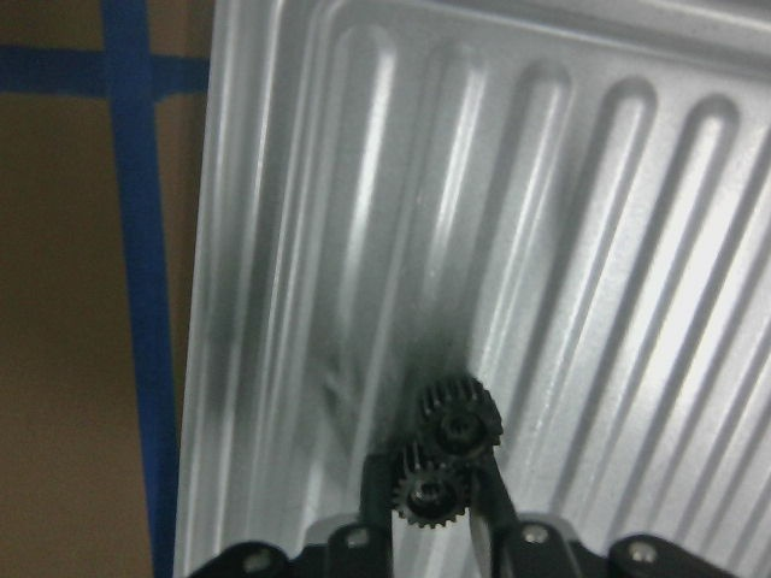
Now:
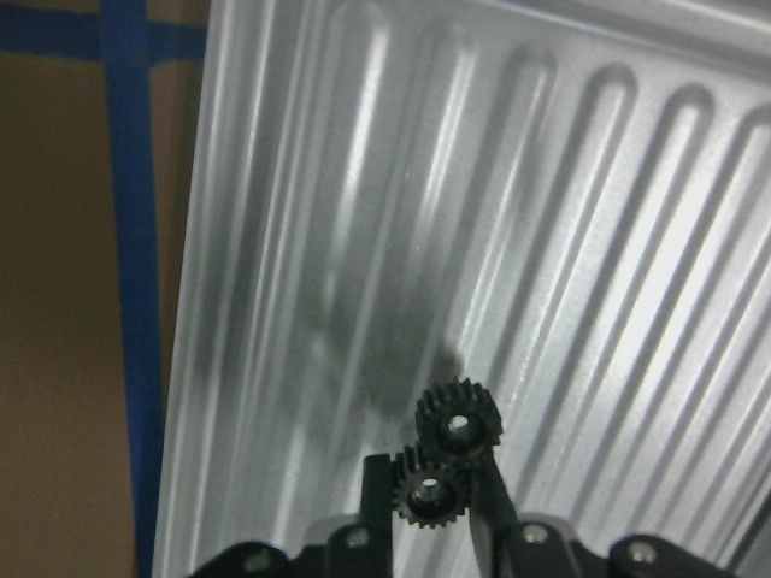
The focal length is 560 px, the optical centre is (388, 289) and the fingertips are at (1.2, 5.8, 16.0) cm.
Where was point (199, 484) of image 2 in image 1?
[216, 523]
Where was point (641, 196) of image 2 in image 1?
[665, 213]
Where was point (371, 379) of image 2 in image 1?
[389, 410]
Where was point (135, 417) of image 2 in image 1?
[150, 455]
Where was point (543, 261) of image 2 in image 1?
[565, 283]
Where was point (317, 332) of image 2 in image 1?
[332, 364]
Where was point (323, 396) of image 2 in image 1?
[340, 428]
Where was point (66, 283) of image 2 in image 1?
[76, 323]
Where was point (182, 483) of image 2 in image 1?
[198, 523]
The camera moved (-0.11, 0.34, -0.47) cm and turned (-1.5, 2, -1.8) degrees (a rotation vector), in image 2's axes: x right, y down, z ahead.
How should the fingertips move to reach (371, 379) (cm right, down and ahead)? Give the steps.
Match in image 1: (389, 410)
Lens distortion: small
With the camera's turn undone = (389, 410) rotated by (1.5, -2, 1.8) degrees = (366, 394)
Disparity in y = 394 - 379 = 15 px
Pixels from centre = 394 - 289 = 105 px
Depth = (focal length × move down - pixels from centre × move ahead) / disparity = (560 × 0.34 - 105 × (-0.47)) / 15 = (190.4 - (-49.35)) / 15 = 239.75 / 15 = 16.0 cm
Right of the camera = (x - centre x) × depth / focal length = (371 - 388) × 16.0 / 560 = -0.5 cm
Down from the camera = (y - centre y) × depth / focal length = (379 - 289) × 16.0 / 560 = 2.6 cm
From the fingertips = (right, down, depth) - fingertips = (-0.5, 2.6, 16.0) - (1.2, 5.8, 16.0) = (-1.7, -3.2, 0.0) cm
Is that point where the fingertips would close? no
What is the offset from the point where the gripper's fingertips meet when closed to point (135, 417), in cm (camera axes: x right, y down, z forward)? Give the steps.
Match in image 1: (150, 455)
Lens distortion: small
With the camera's turn undone = (150, 455) rotated by (1.5, -2, 1.8) degrees = (123, 434)
Disparity in y = 434 - 417 = 17 px
Pixels from centre = 434 - 289 = 145 px
Depth = (focal length × move down - pixels from centre × move ahead) / disparity = (560 × 0.34 - 145 × (-0.47)) / 17 = (190.4 - (-68.15)) / 17 = 258.55 / 17 = 15.2 cm
Right of the camera = (x - centre x) × depth / focal length = (135 - 388) × 15.2 / 560 = -6.9 cm
Down from the camera = (y - centre y) × depth / focal length = (417 - 289) × 15.2 / 560 = 3.5 cm
From the fingertips = (right, down, depth) - fingertips = (-6.9, 3.5, 15.2) - (1.2, 5.8, 16.0) = (-8.1, -2.3, -0.8) cm
Is that point where the fingertips would close? no
